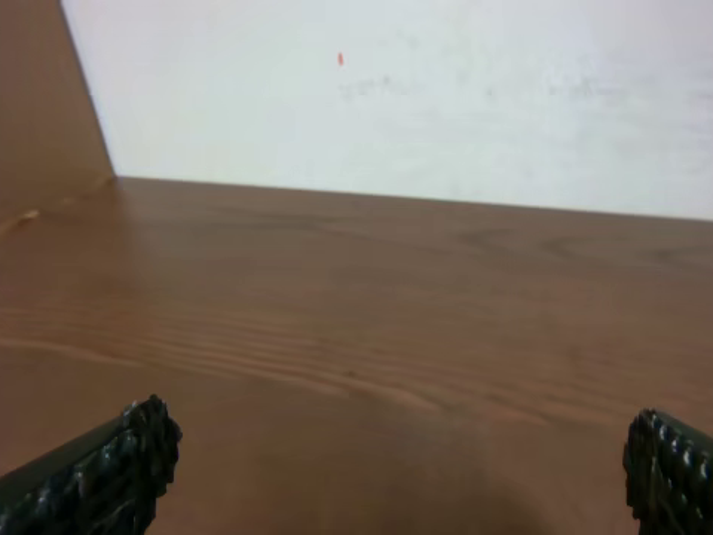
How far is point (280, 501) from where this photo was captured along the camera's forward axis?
0.27m

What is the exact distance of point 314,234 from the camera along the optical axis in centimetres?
54.5

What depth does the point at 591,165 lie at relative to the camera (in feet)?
1.76

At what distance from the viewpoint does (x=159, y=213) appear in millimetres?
607

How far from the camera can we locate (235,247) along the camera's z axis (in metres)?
0.52

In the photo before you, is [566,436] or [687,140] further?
[687,140]

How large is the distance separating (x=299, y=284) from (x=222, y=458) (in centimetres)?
19.0

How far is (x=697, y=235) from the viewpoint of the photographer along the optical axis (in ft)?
1.65

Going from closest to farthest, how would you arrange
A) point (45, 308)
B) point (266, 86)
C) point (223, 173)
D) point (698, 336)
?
point (698, 336)
point (45, 308)
point (266, 86)
point (223, 173)

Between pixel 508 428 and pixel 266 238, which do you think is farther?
pixel 266 238

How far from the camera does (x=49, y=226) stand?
584 millimetres

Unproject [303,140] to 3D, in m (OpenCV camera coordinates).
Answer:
(-0.065, -0.160, 0.618)

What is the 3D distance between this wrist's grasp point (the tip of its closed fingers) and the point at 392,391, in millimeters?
243

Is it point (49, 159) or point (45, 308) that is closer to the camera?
point (45, 308)

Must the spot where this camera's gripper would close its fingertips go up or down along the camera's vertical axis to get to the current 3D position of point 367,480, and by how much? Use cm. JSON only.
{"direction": "down", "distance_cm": 8.7}

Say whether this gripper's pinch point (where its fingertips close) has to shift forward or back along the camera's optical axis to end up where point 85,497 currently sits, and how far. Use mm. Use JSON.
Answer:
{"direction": "back", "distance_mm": 21}

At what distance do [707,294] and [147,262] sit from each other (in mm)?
535

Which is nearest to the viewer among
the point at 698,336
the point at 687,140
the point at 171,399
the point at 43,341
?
the point at 171,399

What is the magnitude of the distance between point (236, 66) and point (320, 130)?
0.403 ft

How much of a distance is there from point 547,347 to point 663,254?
0.22m

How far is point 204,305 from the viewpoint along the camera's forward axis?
43.3 centimetres

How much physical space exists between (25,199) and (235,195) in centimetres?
23.3

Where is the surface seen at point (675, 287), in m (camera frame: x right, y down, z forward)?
(0.296, 0.019, 0.422)

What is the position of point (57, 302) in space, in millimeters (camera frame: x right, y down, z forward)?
(-262, 31, 447)

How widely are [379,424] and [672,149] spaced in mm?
454

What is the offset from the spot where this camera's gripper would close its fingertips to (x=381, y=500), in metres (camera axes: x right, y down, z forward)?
(0.006, 0.094, 0.168)

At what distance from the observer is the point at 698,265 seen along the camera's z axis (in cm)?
45.2
